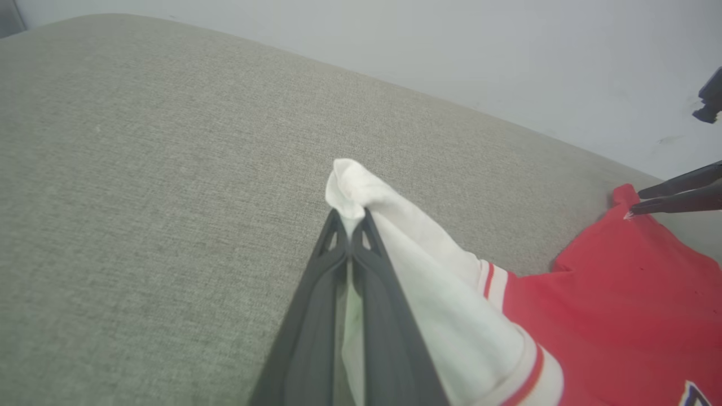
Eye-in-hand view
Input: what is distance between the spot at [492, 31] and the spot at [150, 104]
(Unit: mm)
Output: 555
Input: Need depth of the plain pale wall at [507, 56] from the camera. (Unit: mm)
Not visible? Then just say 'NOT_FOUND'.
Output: 527
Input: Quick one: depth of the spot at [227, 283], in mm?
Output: 137
